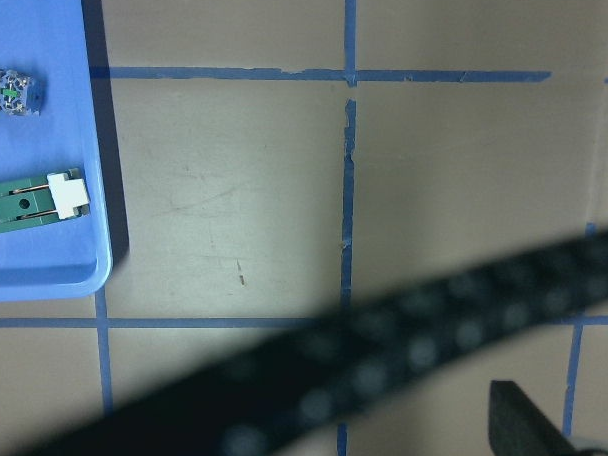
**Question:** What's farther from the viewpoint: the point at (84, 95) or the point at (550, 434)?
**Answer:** The point at (84, 95)

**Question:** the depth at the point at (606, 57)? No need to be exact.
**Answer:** 0.42 metres

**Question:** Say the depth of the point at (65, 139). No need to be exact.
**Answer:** 0.43 metres

